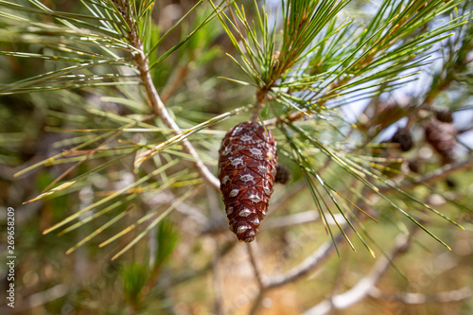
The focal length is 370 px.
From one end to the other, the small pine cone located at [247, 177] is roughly 8 cm.
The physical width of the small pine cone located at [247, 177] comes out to 4 cm.
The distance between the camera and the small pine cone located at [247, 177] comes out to 24 cm.
